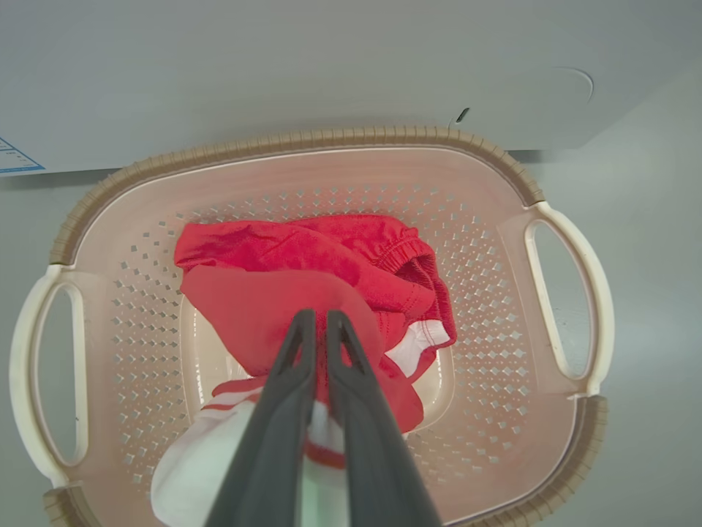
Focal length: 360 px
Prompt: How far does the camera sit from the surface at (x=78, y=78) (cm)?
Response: 18.0 cm.

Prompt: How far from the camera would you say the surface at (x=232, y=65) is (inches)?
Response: 7.7 in.

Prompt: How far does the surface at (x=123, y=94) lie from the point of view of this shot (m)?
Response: 0.196 m.

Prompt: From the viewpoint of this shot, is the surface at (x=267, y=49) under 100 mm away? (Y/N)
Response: N.

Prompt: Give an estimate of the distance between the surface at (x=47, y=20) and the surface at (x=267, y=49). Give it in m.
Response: 0.103 m.

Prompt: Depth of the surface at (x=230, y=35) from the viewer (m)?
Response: 0.180 m.

